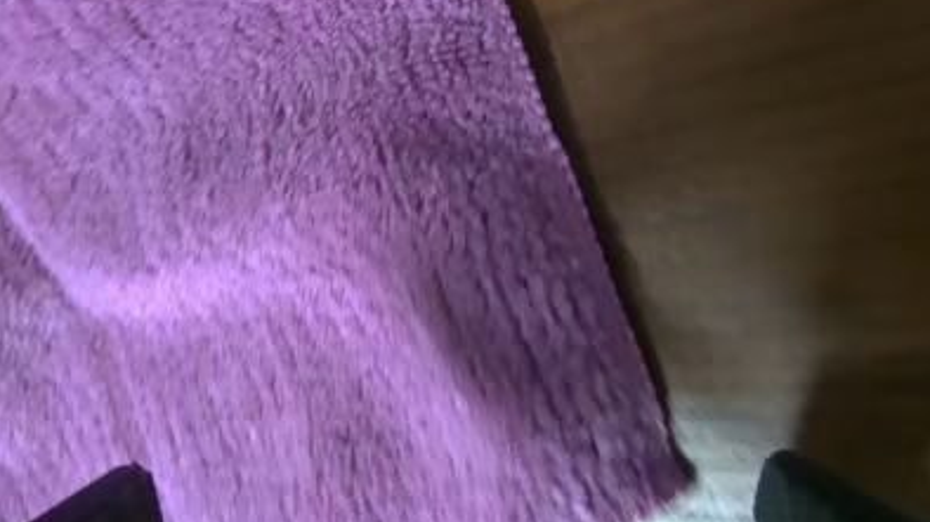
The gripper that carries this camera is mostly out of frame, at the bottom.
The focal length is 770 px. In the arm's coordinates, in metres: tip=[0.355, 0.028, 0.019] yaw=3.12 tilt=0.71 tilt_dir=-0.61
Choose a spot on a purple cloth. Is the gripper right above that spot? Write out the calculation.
Purple cloth: at (230, 272)
Going straight down, the gripper lands at: (542, 458)
Error right in the image ≈ -0.066 m
Error up in the image ≈ 0.025 m
Image right, in the arm's axes = (cos(yaw), sin(yaw)) = (cos(3.12), sin(3.12)) = (-1.000, 0.022)
Image up, in the arm's axes = (-sin(yaw), cos(yaw)) = (-0.022, -1.000)
Move = error right × image right + error up × image up = -0.066 × (-1.000, 0.022) + 0.025 × (-0.022, -1.000) = (0.065, -0.026) m
Goal = tip + move = (0.355, 0.028) + (0.065, -0.026) = (0.420, 0.002) m
Length of the move = √(0.065² + (-0.026)²) = 0.070 m
Lined up (within 0.02 m)? 0.070 ≥ 0.02, so no
